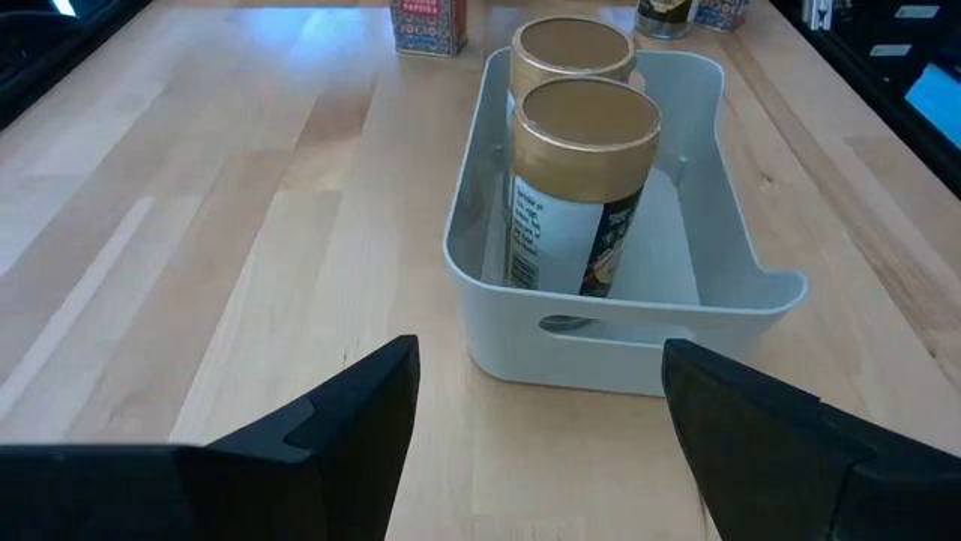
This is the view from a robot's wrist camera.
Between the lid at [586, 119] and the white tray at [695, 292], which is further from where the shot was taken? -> white tray
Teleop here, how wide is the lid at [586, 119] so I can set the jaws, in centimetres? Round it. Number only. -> 5
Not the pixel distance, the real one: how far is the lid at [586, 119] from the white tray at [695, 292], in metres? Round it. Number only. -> 0.14
